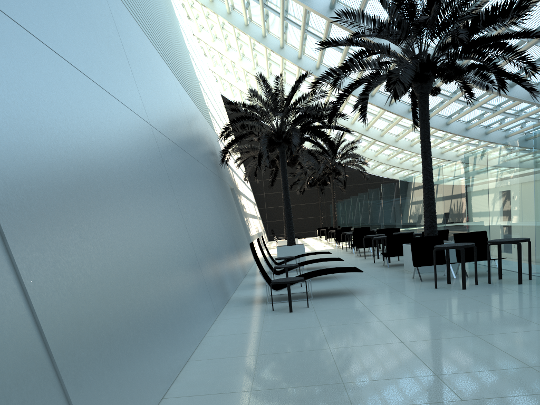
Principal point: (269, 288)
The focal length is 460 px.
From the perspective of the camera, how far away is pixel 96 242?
378cm

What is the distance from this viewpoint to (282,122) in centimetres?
1700

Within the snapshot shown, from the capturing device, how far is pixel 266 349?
544 cm

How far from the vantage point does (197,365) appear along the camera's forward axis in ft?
16.6

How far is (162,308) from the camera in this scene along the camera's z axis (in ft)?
16.2

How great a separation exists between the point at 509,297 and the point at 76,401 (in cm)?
649

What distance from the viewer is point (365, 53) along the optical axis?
11.2 meters

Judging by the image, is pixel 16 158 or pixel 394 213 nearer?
pixel 16 158

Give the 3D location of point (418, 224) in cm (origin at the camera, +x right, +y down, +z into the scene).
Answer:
(512, -220, 1586)

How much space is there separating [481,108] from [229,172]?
35.8 feet

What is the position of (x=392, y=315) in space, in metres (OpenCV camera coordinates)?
(1.75, 0.39, 6.58)

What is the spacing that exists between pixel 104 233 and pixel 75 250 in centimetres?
68

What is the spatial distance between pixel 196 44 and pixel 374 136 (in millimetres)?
12177

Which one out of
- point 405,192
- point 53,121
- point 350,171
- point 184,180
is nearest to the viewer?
point 53,121

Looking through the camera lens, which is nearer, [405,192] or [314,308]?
[314,308]

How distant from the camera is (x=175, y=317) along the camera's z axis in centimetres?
532

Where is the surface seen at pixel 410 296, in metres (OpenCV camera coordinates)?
(2.42, 0.15, 7.90)

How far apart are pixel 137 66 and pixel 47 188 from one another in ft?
18.0

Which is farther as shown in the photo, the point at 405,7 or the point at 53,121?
the point at 405,7

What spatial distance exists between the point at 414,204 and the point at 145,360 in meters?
13.9

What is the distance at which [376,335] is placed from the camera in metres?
5.60

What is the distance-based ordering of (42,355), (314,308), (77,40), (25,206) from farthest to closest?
(314,308)
(77,40)
(25,206)
(42,355)

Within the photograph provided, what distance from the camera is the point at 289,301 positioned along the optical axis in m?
7.51
